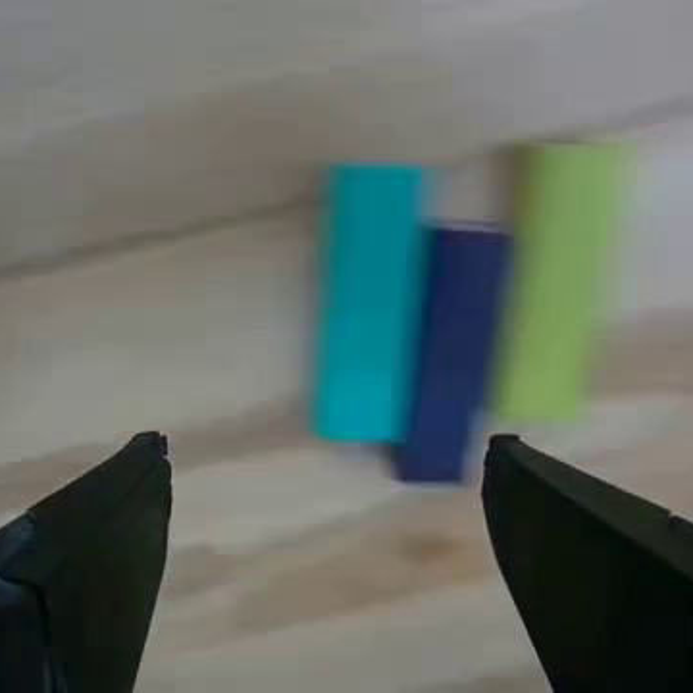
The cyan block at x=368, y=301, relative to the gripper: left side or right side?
Right
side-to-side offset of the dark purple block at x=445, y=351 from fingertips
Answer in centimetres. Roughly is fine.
4 cm to the right
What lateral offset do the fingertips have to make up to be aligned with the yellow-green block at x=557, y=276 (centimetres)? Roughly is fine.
6 cm to the right
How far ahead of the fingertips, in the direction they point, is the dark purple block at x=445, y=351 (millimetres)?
Roughly 63 mm
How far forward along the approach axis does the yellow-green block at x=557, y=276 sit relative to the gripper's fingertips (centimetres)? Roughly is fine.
Roughly 7 cm
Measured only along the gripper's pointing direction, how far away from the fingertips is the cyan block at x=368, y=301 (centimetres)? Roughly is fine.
Roughly 6 cm
